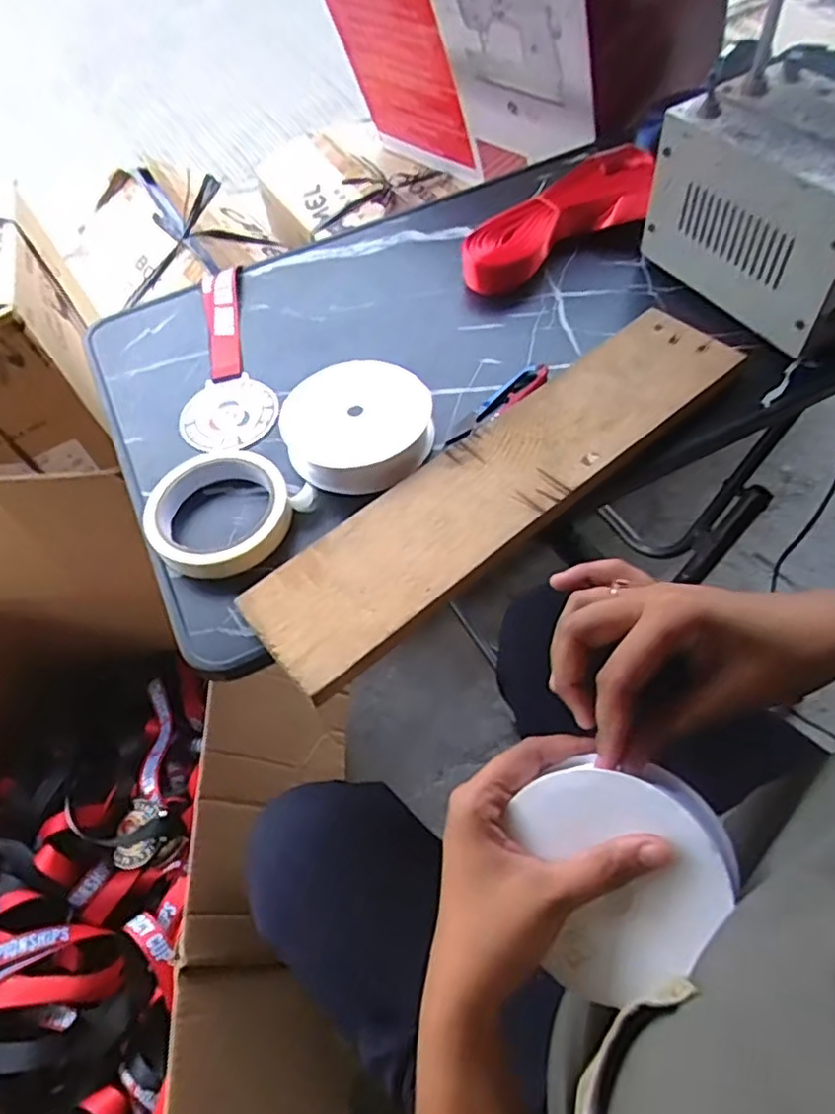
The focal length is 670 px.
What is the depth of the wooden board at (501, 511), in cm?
45.0
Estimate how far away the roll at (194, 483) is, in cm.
46.6
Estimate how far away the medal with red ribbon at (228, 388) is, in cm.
57.2
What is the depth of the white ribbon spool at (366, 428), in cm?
48.9
